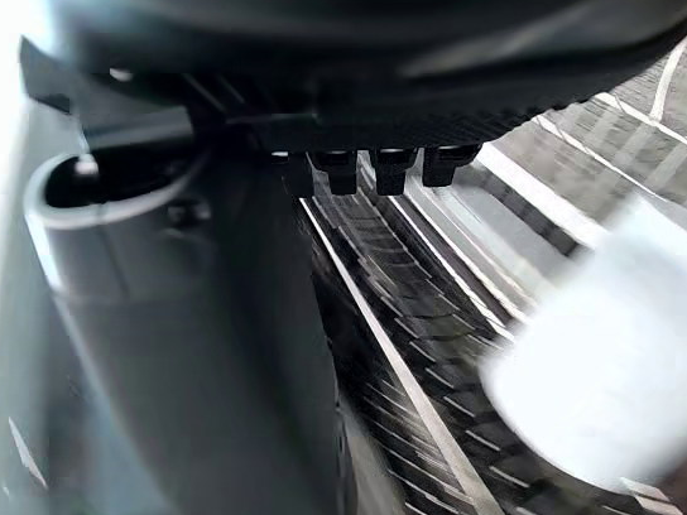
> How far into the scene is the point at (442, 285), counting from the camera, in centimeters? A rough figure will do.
35 centimeters
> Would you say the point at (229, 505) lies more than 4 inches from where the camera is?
no
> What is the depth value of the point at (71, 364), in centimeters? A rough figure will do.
19 centimeters
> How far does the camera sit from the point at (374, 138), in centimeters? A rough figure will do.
6 centimeters
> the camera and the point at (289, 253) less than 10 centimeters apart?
yes
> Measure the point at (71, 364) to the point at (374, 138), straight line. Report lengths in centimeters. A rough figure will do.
20 centimeters
